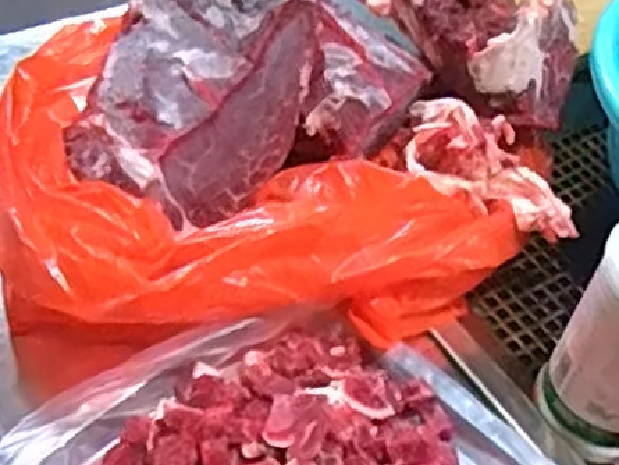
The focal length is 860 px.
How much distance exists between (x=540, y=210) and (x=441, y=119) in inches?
3.34

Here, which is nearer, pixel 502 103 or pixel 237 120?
pixel 237 120

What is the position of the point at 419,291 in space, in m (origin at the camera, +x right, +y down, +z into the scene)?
(0.060, 0.032, 0.471)

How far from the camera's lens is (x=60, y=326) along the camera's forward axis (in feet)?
1.593

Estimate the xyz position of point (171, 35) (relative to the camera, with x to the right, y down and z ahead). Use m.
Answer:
(-0.081, -0.116, 0.503)

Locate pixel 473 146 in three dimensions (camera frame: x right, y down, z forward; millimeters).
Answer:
(97, -50, 501)

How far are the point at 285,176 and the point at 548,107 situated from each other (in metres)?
0.193

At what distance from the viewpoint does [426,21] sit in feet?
1.845

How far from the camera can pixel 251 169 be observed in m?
0.479

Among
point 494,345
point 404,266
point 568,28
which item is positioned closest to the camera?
point 404,266

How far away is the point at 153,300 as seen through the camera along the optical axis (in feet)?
1.397

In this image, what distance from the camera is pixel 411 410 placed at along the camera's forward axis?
0.442 metres

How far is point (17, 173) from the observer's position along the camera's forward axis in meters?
0.442

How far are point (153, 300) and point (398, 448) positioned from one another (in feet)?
0.452

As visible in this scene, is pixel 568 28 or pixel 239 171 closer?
pixel 239 171

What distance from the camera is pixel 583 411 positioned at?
440 mm

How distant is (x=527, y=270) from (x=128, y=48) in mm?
289

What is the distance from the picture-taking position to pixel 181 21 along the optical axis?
503 mm

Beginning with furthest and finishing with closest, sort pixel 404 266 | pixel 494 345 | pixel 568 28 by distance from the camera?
1. pixel 568 28
2. pixel 494 345
3. pixel 404 266

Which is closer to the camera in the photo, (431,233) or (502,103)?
(431,233)

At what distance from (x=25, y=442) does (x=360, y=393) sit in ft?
0.523

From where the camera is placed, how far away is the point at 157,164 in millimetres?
443
